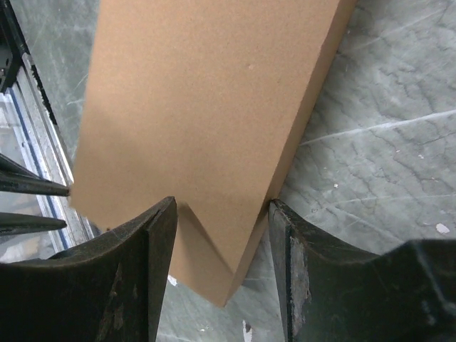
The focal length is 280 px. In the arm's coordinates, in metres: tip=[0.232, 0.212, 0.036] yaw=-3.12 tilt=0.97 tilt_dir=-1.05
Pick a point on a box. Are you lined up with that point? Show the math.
Box: at (203, 87)
Going straight down, the gripper lands at: (227, 200)
Gap right in the picture ≈ -0.010 m
Gap up in the picture ≈ 0.059 m
Picture right, in the arm's axes = (cos(yaw), sin(yaw)) = (cos(-3.12), sin(-3.12)) = (-1.000, -0.022)
Picture up, in the arm's axes = (-sin(yaw), cos(yaw)) = (0.022, -1.000)
Move = gap right × picture right + gap up × picture up = -0.010 × (-1.000, -0.022) + 0.059 × (0.022, -1.000) = (0.011, -0.059) m
New position = tip + move = (0.232, 0.212) + (0.011, -0.059) = (0.243, 0.153) m
Length of the move = √(0.011² + (-0.059)²) = 0.060 m
Lined up (within 0.02 m)? 0.060 ≥ 0.02, so no
